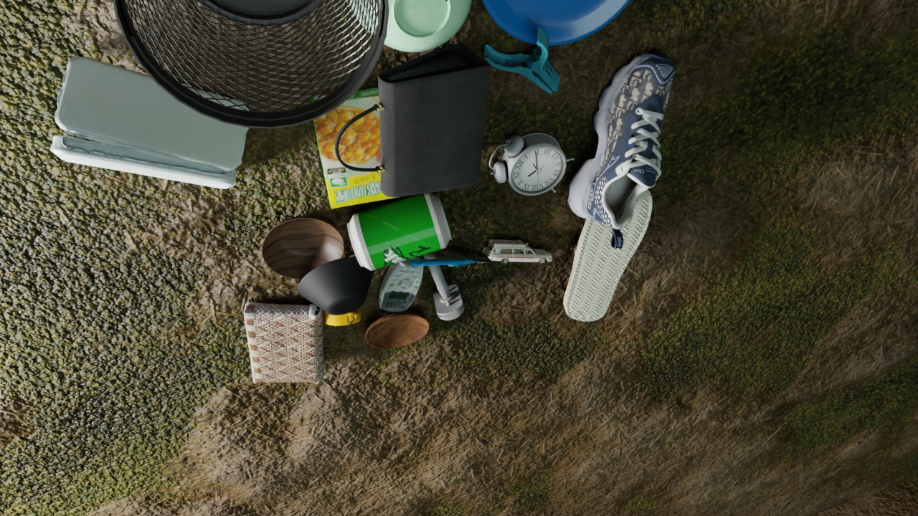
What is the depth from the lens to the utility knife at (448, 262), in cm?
105.3
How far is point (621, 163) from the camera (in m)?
0.889
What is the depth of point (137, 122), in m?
0.763
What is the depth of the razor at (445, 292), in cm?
108.0
